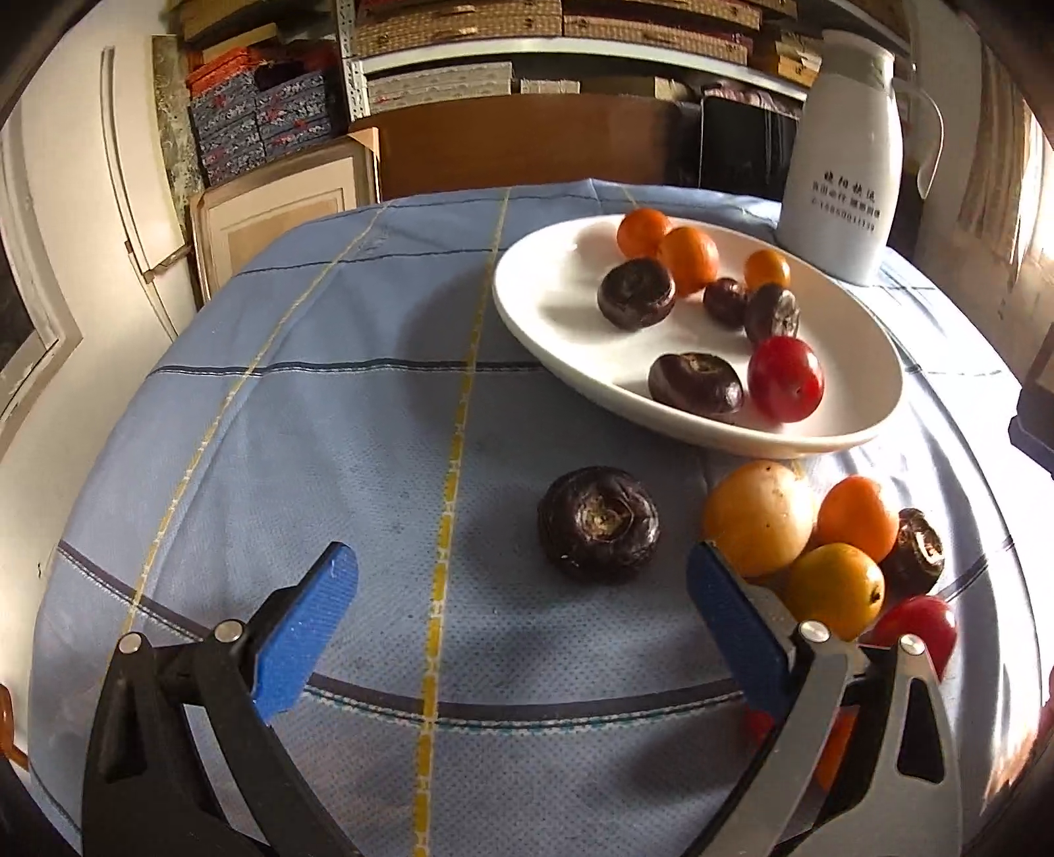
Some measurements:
If the large dark fruit at [598, 519] were knocked directly away from the white jug, would it slide toward the right or left edge of the picture?
A. right
B. left
=> B.
To set a sponge in the same half of the image as the big yellow fruit at [759, 516], should the robot put it in the right or left half?
A. right
B. left
=> A.
Using a depth slice that isolates whichever of the small orange fruit at [854, 516] and the white jug is nearer, would the slice contain the white jug?
A. yes
B. no
=> B.
Suppose someone insists the white jug is not farther from the camera than the big yellow fruit at [759, 516]. Are they wrong or right?
A. right
B. wrong
=> B.
